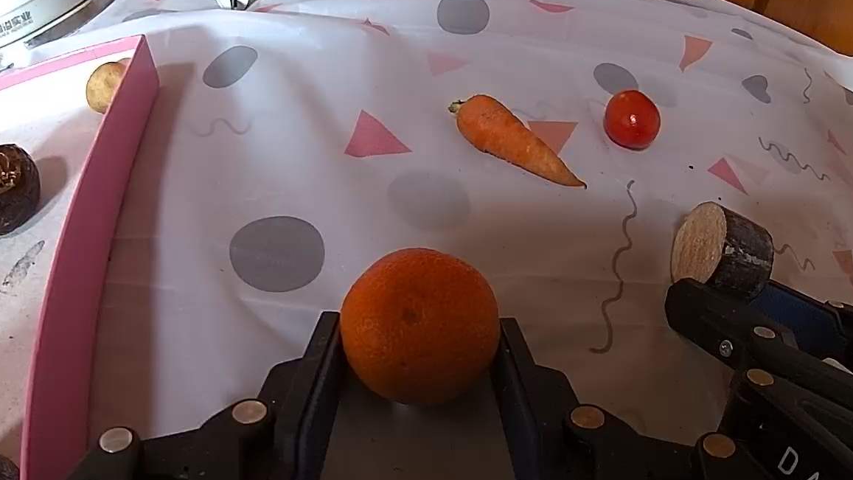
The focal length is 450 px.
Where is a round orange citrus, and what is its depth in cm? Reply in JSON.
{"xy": [418, 325], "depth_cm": 9.5}
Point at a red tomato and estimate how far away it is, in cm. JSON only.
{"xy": [631, 116], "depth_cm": 19.2}
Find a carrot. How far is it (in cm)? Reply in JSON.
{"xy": [487, 125], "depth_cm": 17.7}
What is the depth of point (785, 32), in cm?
35.5
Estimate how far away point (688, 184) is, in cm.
18.9
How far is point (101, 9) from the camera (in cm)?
28.5
